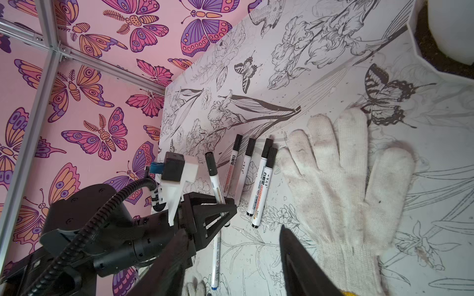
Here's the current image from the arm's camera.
What's the remaining forward stroke to the black pen cap located at (209, 155)?
A) 3.6 inches B) 11.4 inches C) 6.4 inches D) 20.1 inches
=> C)
How far back from the lens is the white knit glove located at (349, 217)?
A) 8.0 inches B) 17.6 inches C) 38.6 inches
=> A)
L/R offset to the white knit glove located at (349, 217) from the tips?
A) right by 5.6 inches B) left by 5.6 inches
=> A)
Looking at the image, does the black pen cap located at (209, 155) sit to the right of the end effector?
A) Yes B) No
=> B)
